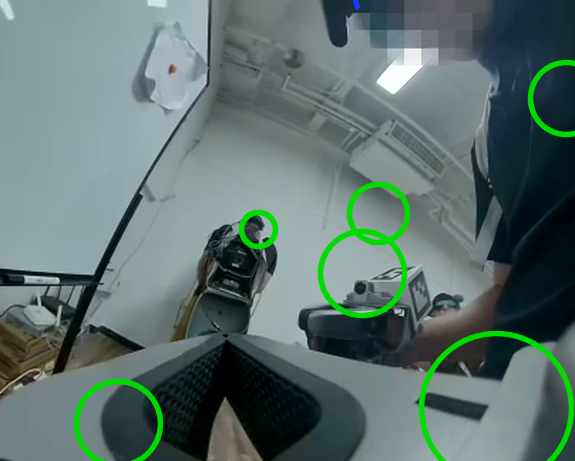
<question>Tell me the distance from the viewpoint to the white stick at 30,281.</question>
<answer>~23 cm.</answer>
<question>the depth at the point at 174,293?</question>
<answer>~187 cm.</answer>
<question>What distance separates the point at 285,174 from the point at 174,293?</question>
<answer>~181 cm.</answer>
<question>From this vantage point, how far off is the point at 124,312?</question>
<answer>~166 cm.</answer>
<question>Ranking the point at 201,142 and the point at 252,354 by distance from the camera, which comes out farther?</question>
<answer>The point at 201,142.</answer>
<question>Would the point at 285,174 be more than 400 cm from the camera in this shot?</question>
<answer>Nope.</answer>
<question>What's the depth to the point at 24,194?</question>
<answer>~19 cm.</answer>
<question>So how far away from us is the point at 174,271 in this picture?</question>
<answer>~190 cm.</answer>
